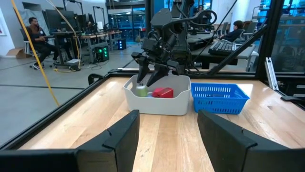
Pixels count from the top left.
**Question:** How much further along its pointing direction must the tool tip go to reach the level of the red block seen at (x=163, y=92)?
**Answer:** approximately 36.5 centimeters

